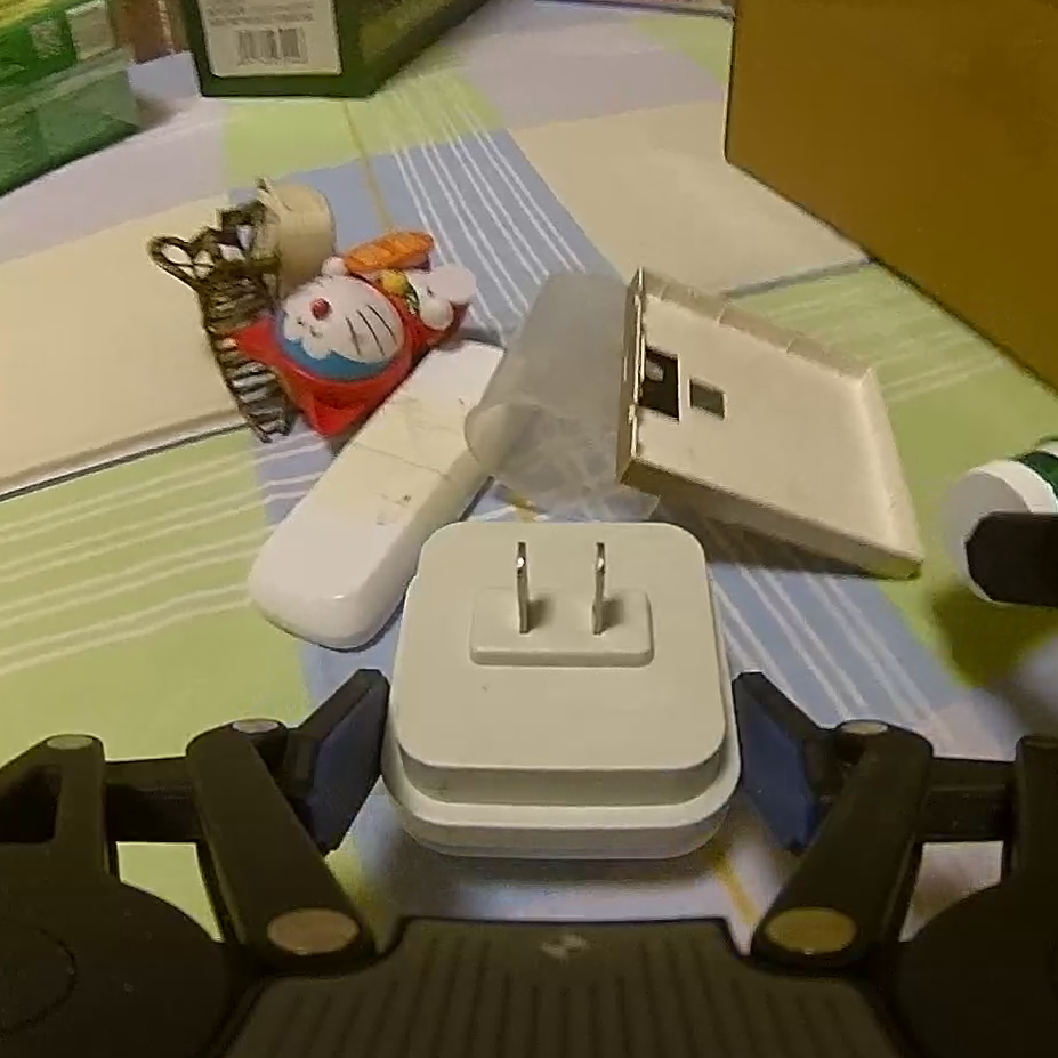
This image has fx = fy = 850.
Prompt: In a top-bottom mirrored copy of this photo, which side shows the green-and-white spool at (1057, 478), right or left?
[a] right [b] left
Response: a

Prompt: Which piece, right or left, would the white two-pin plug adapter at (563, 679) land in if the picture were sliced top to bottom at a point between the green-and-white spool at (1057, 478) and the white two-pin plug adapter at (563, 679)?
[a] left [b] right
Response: a

